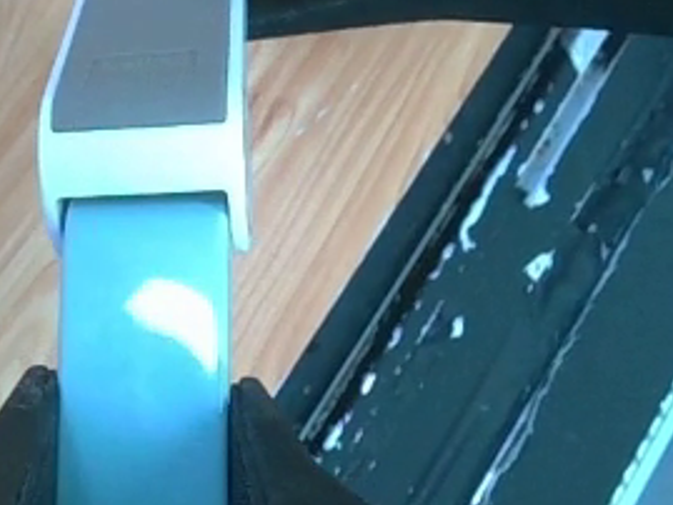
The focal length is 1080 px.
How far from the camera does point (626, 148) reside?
0.46 m

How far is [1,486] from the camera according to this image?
0.309 feet

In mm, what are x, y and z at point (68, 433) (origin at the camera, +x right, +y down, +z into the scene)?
(-32, 21, 124)

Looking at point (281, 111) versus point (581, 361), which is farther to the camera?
point (581, 361)

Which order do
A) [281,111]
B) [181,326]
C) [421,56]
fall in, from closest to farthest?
[181,326], [281,111], [421,56]

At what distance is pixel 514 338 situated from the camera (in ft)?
1.41

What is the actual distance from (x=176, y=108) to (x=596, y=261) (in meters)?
0.33

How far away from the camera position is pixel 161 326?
134 mm

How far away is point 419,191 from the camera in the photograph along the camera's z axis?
1.355 ft

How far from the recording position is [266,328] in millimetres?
379

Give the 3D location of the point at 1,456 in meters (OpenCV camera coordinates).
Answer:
(-0.033, 0.020, 0.103)

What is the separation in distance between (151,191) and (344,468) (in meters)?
0.27

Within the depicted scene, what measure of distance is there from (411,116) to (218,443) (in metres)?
0.29

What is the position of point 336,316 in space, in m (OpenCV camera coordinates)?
(-0.002, 0.023, 0.395)

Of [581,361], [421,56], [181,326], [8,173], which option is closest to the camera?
[181,326]

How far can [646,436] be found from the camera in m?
0.46

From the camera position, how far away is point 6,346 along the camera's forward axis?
33.4 cm

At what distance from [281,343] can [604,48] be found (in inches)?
7.23

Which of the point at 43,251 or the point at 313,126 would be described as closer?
the point at 43,251

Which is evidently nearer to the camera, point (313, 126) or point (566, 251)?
point (313, 126)

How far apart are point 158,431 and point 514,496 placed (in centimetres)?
31.4

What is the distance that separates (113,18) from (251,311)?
0.726ft

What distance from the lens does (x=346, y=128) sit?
0.40 meters
